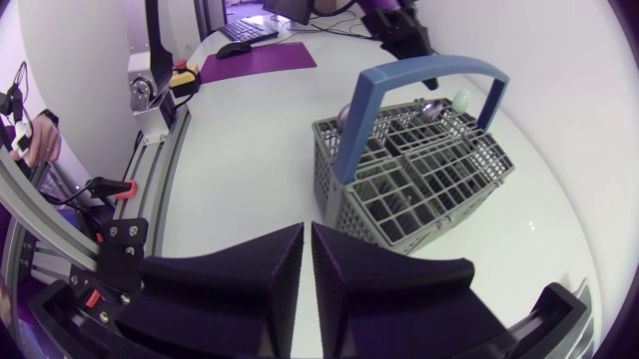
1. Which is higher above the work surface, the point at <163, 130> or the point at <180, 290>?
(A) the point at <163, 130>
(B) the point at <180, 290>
(B) the point at <180, 290>
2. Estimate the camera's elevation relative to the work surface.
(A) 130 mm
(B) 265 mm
(B) 265 mm
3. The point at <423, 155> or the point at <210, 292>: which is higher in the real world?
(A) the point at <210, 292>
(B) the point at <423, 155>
(A) the point at <210, 292>
